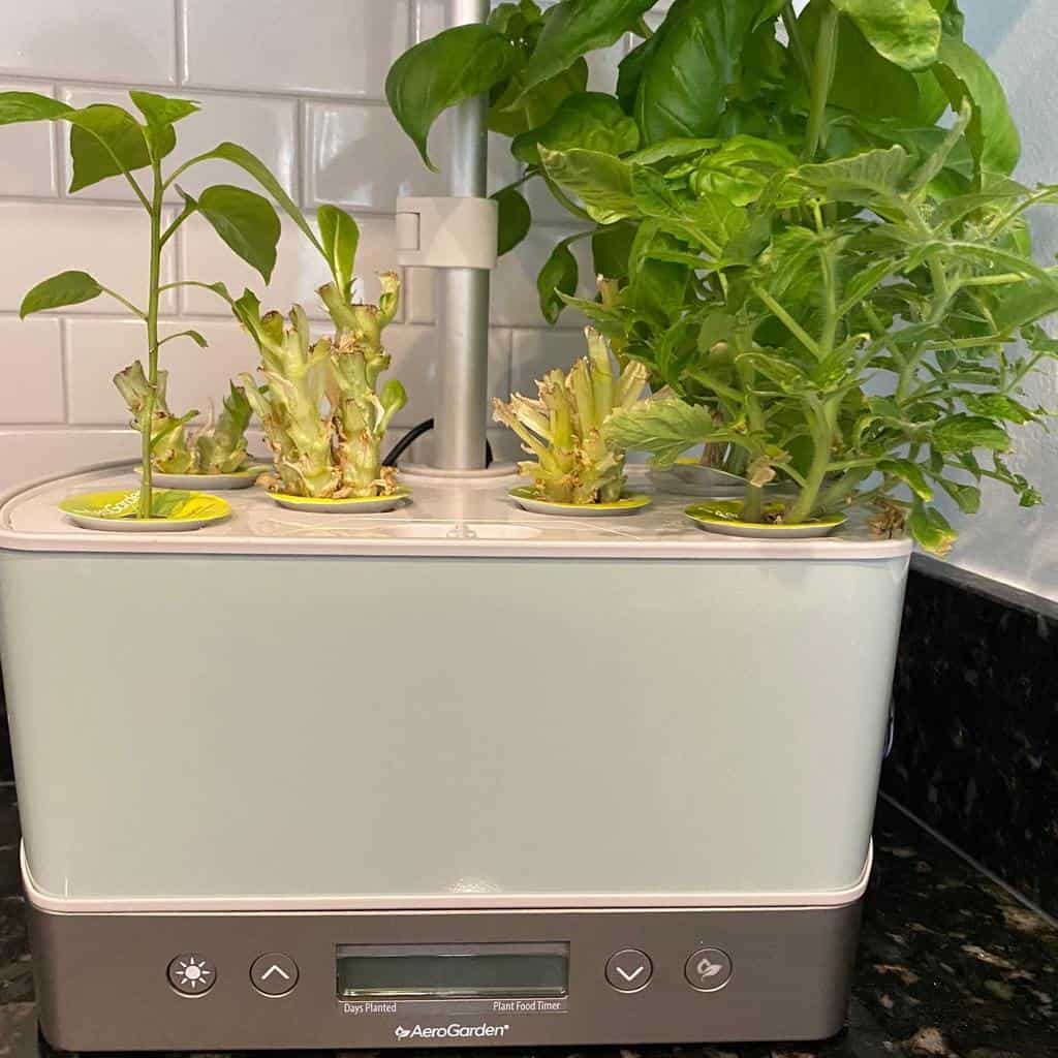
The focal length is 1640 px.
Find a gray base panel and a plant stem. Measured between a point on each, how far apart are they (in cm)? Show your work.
Gray base panel: pixel (240, 1017), depth ~ 49.0 cm
Plant stem: pixel (151, 336), depth ~ 49.6 cm
Offset in the image plane ~ 20.6 cm
Depth offset = 49.6 - 49.0 = 0.6 cm
Total distance = sqrt(offset in the image plane**2 + depth offset**2) = sqrt(20.6**2 + 0.6**2) = 20.6 cm
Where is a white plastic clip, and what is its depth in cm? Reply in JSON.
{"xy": [446, 232], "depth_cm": 57.7}
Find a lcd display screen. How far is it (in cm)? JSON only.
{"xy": [454, 969], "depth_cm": 49.3}
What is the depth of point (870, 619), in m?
0.478
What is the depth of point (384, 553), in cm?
46.4
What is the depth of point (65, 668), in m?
0.462
